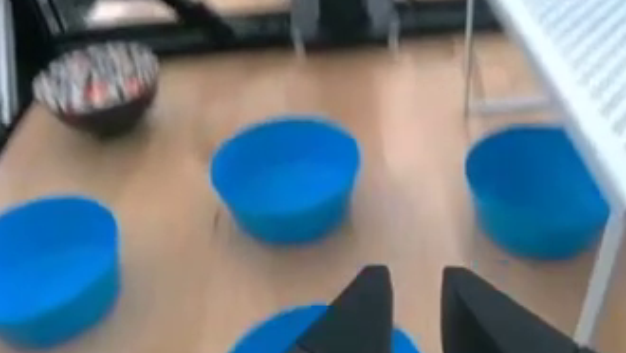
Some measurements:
Query: Between the surface at [486, 188] and the surface at [36, 147], how much farther out is the latter?
1: 20 cm 2: 9 cm
Result: 1
Query: what is distance of the surface at [42, 141] to the camera
1: 70 cm 2: 36 cm
Result: 1
Query: 100 cm — is the surface at [129, 278] closer than that to the camera?
1: Yes 2: No
Result: 1
Query: Need depth of the surface at [88, 175] from the camera.
1: 137 cm 2: 64 cm
Result: 2
Query: the depth at the surface at [609, 308]?
1: 42 cm 2: 76 cm
Result: 1
